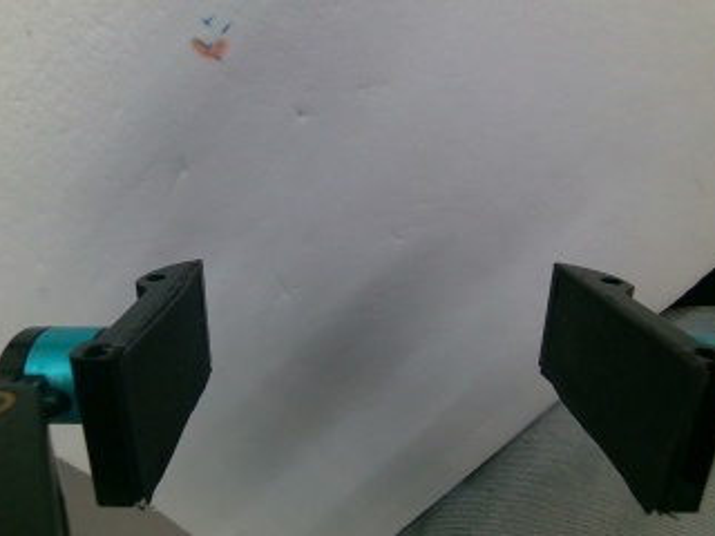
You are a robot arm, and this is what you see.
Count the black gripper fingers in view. Two fingers
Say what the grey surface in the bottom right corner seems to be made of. It seems to be made of woven fabric.
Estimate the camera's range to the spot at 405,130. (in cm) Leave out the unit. 13.2
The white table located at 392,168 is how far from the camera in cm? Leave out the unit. 13.4
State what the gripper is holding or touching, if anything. Nothing, it's empty
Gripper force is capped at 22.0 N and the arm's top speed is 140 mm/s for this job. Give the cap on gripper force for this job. 22.0 N
